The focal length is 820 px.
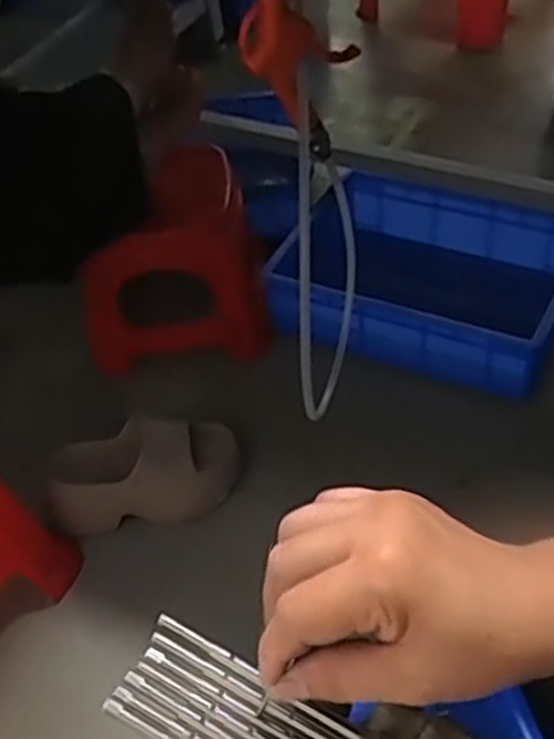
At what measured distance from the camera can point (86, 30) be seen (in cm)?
175.4

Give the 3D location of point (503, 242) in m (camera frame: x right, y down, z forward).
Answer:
(0.357, -0.195, 1.323)

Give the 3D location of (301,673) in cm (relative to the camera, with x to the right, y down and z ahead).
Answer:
(1.0, 12.0, 31.2)

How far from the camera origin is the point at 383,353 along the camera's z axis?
1.168 metres

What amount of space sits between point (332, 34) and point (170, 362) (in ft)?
4.577

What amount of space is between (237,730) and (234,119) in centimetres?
123.8

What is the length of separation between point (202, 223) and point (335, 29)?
50.31 inches

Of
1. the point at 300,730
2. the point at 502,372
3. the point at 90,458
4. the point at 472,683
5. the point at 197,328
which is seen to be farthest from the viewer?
the point at 197,328

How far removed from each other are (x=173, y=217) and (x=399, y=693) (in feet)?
3.157

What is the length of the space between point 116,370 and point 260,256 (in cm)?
26.6

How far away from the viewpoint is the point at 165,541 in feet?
3.241

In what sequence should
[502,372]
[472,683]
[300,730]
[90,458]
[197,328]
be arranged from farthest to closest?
[197,328]
[502,372]
[90,458]
[300,730]
[472,683]

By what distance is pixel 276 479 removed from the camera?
101.9 centimetres

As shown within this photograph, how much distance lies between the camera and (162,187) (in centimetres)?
116.9

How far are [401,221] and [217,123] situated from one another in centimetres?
35.0

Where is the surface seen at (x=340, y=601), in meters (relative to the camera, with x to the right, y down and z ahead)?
(0.023, 0.084, 0.289)

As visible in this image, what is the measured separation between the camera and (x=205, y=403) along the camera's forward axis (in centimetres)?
112.1

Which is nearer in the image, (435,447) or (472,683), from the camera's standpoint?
(472,683)

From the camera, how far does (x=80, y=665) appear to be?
2.877ft

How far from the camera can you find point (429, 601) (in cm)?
28.6

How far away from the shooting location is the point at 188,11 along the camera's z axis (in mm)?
1914

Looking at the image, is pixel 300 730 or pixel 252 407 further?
pixel 252 407
